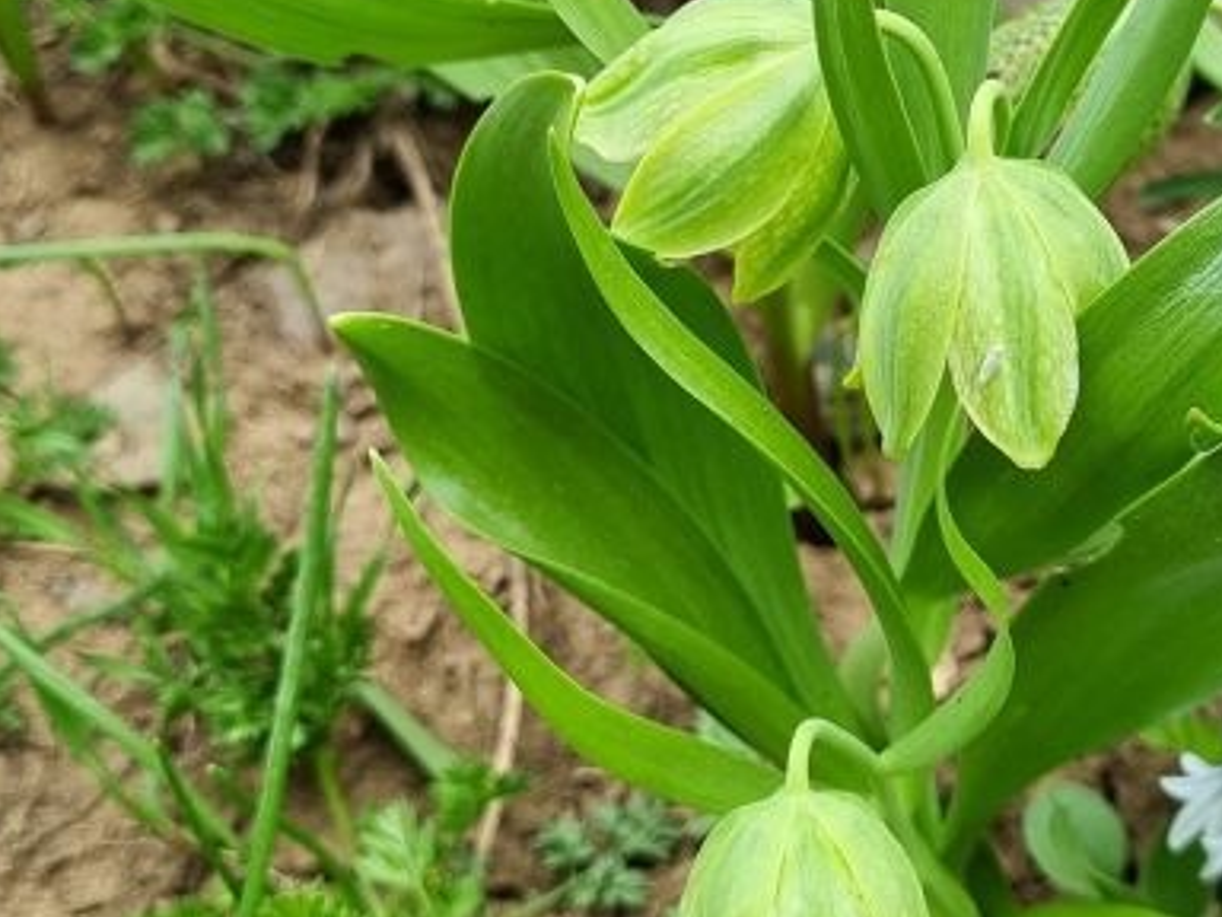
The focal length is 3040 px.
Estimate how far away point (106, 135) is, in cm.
47.6
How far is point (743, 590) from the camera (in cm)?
33.8
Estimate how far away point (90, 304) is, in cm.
45.6
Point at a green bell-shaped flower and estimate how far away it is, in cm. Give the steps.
Location: (984, 297)
Endpoints: (902, 450), (997, 87)
Span in the image = √((997 − 902)² + (450 − 87)²) = 375 px
Physical span ≈ 3.5 cm
Distance = focal length × physical span / span in the image = 3040 × 3.5 / 375 = 28.4 cm
